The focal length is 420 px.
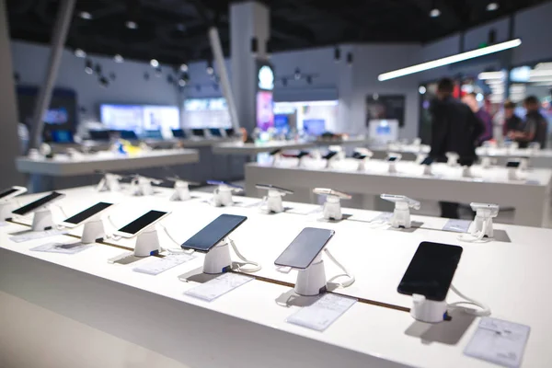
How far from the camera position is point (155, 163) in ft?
18.1

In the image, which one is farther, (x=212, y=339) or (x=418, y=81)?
(x=418, y=81)

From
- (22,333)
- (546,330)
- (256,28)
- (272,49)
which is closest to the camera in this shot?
(546,330)

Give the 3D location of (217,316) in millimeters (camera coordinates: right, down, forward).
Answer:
(-153, 346, 1106)

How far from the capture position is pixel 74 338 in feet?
5.71

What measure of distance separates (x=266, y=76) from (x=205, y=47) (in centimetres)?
781

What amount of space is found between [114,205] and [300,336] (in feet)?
3.84

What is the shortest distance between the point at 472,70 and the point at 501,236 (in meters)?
9.86

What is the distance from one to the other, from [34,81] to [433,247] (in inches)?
565

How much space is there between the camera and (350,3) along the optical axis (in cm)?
1027

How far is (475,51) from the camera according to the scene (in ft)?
15.4

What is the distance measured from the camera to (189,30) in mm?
13562

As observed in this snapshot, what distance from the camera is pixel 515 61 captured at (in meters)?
8.37

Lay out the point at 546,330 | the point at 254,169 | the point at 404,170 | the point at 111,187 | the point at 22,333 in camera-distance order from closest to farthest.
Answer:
the point at 546,330 → the point at 22,333 → the point at 111,187 → the point at 404,170 → the point at 254,169

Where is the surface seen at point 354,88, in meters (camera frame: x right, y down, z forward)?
(2.39, -2.89, 12.81)

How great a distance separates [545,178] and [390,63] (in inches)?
410

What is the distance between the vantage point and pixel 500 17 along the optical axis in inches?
361

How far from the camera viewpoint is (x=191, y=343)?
46.4 inches

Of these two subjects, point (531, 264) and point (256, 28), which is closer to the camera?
point (531, 264)

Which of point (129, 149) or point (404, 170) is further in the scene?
point (129, 149)

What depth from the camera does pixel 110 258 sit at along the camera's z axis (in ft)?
5.15

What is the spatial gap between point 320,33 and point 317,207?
12.9m

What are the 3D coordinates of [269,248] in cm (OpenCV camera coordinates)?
(-3, 25, 165)
